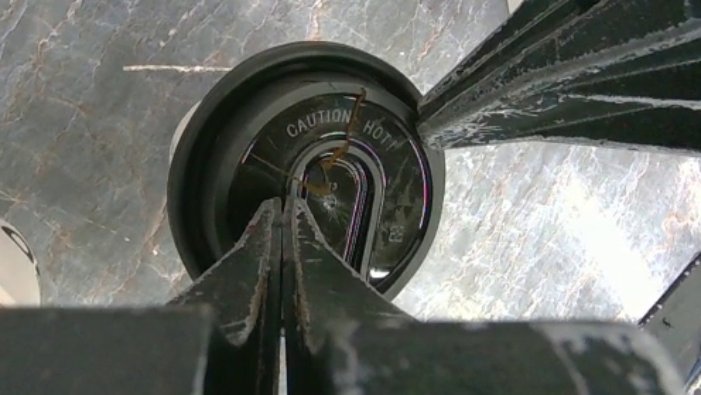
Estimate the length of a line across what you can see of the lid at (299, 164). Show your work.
Physical size: about 8.1 cm
Opposite edges: (170, 151), (444, 179)
Size in the image = sqrt((444 - 170)^2 + (179 - 151)^2) = 275 px
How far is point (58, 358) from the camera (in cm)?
3.2
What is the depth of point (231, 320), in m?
0.074
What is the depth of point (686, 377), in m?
0.383
